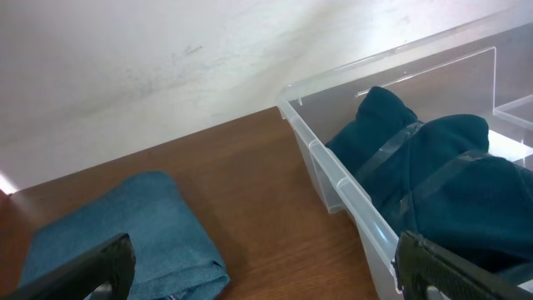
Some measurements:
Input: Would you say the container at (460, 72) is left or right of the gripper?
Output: For the container, it's right.
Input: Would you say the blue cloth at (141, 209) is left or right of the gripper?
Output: For the blue cloth at (141, 209), it's left.
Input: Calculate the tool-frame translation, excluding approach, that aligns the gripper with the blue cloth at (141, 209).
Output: You'd move 15.5 cm left and 13.9 cm down.
